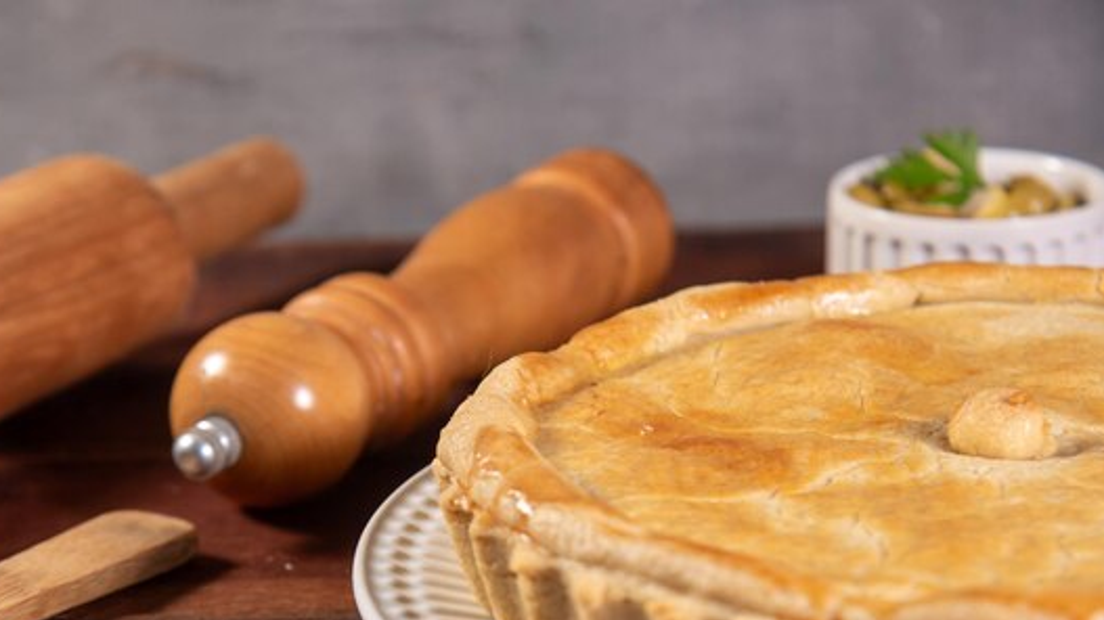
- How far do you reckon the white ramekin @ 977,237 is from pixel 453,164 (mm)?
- approx. 292 millimetres
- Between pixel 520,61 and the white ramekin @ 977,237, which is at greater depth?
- pixel 520,61
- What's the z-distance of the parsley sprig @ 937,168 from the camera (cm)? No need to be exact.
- approx. 84 centimetres
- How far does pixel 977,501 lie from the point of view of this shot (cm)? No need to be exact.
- approx. 58 centimetres
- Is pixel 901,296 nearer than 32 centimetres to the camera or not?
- no
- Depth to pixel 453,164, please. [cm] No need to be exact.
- approx. 104 centimetres
